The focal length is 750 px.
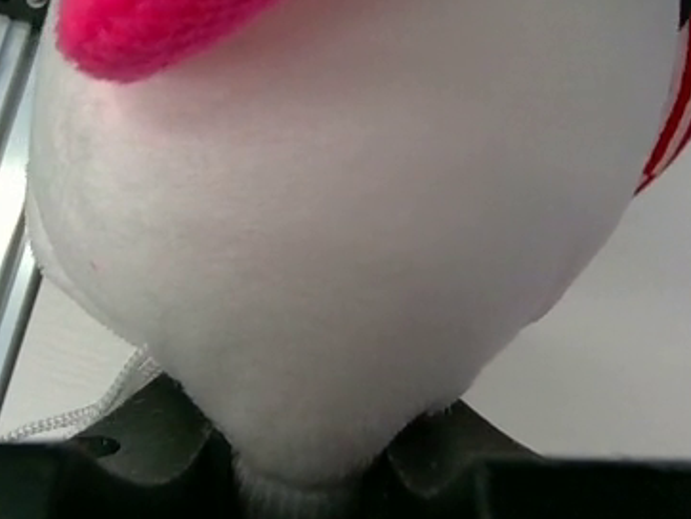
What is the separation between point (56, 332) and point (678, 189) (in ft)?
1.199

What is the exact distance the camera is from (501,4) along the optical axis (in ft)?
0.228

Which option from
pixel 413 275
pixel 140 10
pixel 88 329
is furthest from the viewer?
pixel 88 329

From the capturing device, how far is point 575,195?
0.080 m

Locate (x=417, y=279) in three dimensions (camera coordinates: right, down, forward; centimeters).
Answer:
(0.7, 0.2, 7.4)

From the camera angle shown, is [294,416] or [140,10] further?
[294,416]

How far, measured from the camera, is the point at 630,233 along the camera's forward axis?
0.431 meters

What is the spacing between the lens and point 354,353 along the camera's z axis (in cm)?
7.6

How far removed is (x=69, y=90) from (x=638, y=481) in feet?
0.203

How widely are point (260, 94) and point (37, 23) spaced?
1.389 ft

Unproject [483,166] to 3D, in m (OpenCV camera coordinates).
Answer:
(0.013, -0.009, 0.073)

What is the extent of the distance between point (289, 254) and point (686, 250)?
411mm

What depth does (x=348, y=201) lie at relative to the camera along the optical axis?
2.76 inches

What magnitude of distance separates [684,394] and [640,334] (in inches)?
1.55

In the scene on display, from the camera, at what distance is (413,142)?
70 mm

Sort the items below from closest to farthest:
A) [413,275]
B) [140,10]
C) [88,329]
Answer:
[140,10]
[413,275]
[88,329]

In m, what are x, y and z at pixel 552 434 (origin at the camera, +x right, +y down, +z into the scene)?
(0.113, 0.095, 0.422)

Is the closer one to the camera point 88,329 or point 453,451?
point 453,451

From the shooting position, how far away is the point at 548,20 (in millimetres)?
72

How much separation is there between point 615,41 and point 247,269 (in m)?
0.044

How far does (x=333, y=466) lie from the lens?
0.223 feet

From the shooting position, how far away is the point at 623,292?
428 millimetres
